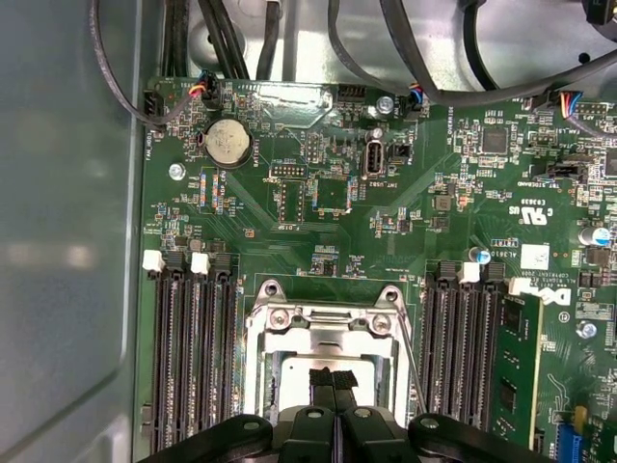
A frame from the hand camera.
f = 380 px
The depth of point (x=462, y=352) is 17.5 cm.
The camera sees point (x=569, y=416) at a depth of 17.9 cm.
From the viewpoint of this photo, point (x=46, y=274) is 12.0 cm away.
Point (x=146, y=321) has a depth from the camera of 17.6 cm.
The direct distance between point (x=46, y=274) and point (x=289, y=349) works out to 9.9 cm.
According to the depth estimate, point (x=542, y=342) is 17.8 cm from the camera.
